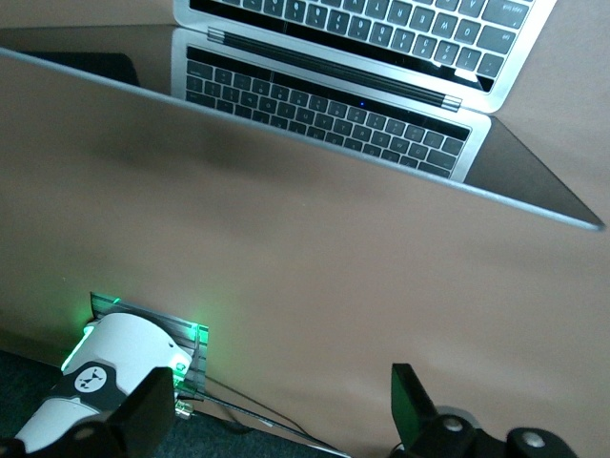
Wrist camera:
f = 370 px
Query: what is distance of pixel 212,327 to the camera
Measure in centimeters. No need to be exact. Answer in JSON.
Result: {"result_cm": 57}
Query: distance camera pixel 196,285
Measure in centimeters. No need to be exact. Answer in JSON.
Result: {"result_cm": 52}
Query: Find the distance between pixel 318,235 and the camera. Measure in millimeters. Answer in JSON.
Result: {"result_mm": 434}
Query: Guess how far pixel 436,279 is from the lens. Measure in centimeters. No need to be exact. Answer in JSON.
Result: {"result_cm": 44}
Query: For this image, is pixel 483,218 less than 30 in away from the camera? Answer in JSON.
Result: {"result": true}
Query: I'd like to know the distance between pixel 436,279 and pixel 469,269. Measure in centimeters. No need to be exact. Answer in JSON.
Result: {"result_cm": 4}
